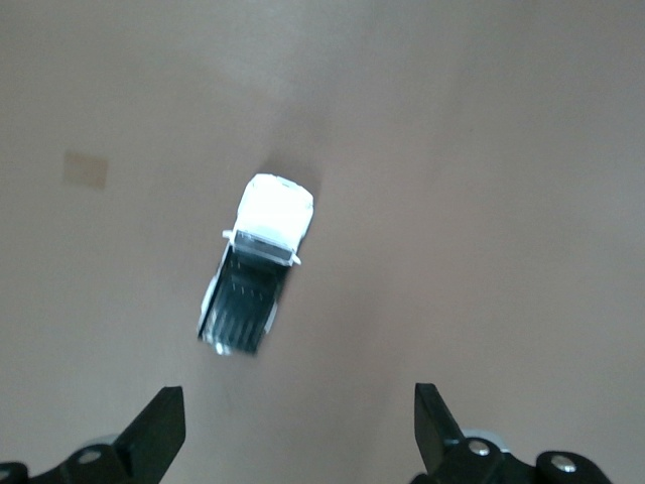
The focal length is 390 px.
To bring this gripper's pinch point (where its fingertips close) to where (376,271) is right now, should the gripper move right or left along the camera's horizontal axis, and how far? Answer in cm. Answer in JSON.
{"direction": "right", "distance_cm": 5.2}

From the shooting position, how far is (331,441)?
13.63 inches

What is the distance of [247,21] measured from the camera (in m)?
0.273

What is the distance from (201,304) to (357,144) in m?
0.174

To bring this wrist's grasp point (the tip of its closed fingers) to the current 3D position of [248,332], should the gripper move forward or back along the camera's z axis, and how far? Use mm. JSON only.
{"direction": "forward", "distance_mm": 112}

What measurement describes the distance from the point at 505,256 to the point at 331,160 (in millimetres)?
169

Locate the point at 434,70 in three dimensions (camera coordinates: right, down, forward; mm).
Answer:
(83, -134, 295)

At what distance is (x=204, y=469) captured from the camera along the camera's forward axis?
337mm

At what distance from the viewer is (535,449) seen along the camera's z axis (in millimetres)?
374

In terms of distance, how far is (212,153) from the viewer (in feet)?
0.946

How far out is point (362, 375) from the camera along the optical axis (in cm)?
33.7

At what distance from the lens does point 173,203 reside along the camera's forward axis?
0.958 feet

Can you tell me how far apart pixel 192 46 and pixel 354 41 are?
4.53 inches

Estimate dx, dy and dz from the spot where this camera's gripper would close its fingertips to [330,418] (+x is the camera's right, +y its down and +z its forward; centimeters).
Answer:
(1.4, 8.9, 17.7)

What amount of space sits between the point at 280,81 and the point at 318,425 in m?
0.285

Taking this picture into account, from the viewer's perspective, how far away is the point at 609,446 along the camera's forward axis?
38.3 centimetres

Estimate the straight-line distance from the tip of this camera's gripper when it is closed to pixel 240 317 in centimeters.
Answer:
12.0

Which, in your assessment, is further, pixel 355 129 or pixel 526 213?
pixel 526 213

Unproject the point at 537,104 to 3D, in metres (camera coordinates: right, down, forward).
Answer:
(0.169, -0.113, 0.309)

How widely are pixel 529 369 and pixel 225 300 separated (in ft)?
0.921

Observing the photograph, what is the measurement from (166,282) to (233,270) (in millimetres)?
71

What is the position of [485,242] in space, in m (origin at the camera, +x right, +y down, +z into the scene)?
(0.134, -0.003, 0.326)

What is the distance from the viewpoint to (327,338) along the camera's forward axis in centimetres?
32.7

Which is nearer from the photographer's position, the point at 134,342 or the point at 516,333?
the point at 134,342
